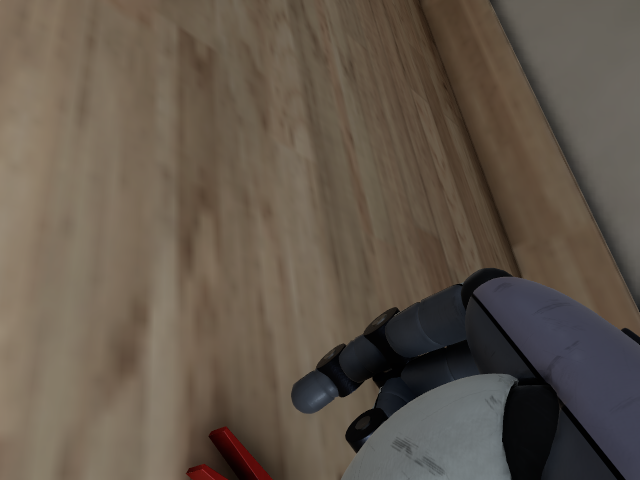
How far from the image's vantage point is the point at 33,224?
180mm

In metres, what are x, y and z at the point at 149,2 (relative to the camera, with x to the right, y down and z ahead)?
(-0.099, -0.137, 0.288)

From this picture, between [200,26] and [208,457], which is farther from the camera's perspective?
[200,26]

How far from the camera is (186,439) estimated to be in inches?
7.39

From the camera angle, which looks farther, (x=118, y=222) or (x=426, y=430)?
(x=118, y=222)

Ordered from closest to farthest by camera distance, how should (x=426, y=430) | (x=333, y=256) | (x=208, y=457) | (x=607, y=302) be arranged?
1. (x=426, y=430)
2. (x=208, y=457)
3. (x=333, y=256)
4. (x=607, y=302)

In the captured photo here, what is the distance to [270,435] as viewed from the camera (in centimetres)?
21.8

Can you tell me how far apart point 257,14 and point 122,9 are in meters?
0.14

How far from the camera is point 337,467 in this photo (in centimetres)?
23.9

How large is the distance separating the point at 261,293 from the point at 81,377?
100mm

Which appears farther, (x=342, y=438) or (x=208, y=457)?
(x=342, y=438)

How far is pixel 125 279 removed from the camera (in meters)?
0.20

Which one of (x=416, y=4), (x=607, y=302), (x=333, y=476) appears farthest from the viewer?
(x=416, y=4)

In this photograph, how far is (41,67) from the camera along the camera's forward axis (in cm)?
21.2

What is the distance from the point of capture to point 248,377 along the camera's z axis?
223 mm

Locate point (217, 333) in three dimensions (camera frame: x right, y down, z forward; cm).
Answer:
(-4.5, 4.1, 22.1)

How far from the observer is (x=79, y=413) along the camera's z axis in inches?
6.44

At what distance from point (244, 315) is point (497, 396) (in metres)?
0.17

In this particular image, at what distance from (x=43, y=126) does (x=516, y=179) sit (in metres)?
0.57

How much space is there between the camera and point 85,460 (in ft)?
0.52

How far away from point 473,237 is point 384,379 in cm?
41.7

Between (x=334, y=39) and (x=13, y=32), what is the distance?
0.33 metres

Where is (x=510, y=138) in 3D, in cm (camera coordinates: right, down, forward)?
(25.2, -13.4, 65.9)
